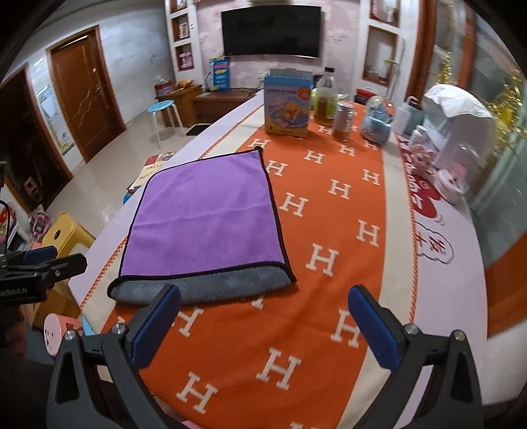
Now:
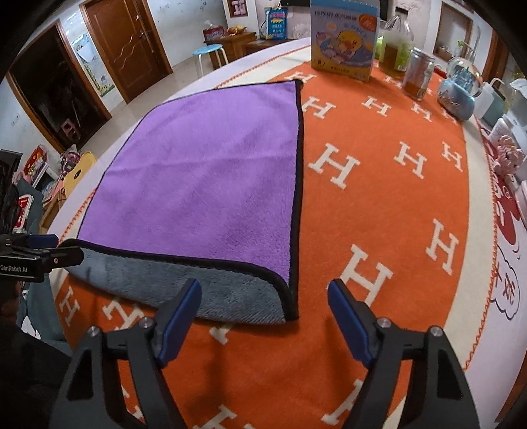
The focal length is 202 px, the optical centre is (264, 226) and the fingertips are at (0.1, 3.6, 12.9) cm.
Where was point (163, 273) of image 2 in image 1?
[214, 280]
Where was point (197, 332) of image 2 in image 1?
[243, 306]
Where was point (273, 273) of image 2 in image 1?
[278, 262]
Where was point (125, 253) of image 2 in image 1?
[181, 275]
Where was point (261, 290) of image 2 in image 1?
[275, 271]
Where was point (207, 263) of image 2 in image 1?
[241, 267]
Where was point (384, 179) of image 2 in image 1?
[324, 205]
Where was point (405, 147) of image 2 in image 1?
[335, 182]
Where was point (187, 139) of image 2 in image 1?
[197, 199]
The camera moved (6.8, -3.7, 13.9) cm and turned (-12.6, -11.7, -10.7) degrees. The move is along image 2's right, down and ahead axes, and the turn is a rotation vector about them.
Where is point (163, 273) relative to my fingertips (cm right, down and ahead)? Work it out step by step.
In image 1: (214, 280)
Lens distortion: too large to triangulate
Depth by eye ~ 15.5 cm
Right of the camera ~ -8.7 cm
Down from the camera ~ 4.0 cm
Offset = (right, down, depth) - fingertips = (-8.7, 4.0, 15.5) - (0.1, 3.6, 12.9) = (-8.8, 0.4, 2.6) cm
If I closed now, would that point be between the fingertips? no
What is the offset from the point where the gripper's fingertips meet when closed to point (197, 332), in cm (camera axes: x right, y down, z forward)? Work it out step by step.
In image 1: (243, 306)
Lens distortion: too large to triangulate
Depth by eye ~ 14.2 cm
Right of the camera ~ -5.5 cm
Down from the camera ~ 8.6 cm
Offset = (right, down, depth) - fingertips = (-5.5, 8.6, 14.2) - (0.1, 3.6, 12.9) = (-5.6, 5.0, 1.3) cm
If I closed now, would that point be between the fingertips? no
